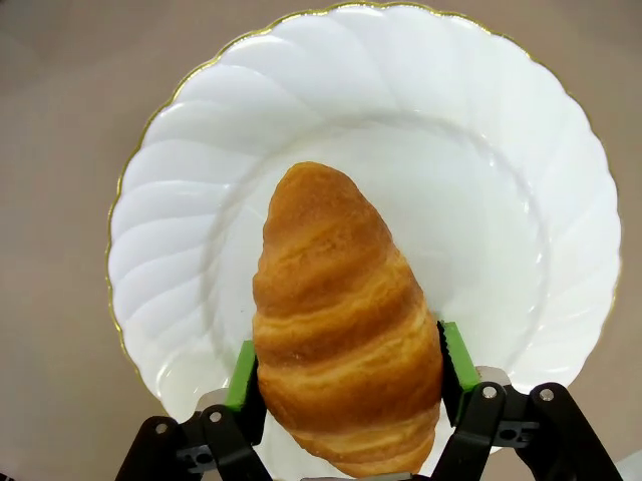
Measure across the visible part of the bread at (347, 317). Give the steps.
Actual size ≈ 6.0 cm
Opposite edges: (253, 325), (429, 312)
Size in the image = √((429 − 253)² + (325 − 312)²) = 176 px
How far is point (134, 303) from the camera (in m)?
0.134
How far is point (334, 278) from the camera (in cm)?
10.8
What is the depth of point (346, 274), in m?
0.109
